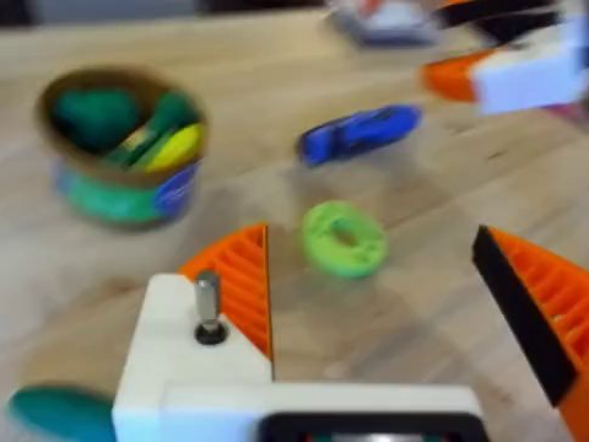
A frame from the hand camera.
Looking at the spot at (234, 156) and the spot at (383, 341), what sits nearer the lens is the spot at (383, 341).
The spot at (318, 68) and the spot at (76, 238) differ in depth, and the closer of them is the spot at (76, 238).
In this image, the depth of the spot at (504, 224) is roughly 23.5 inches.
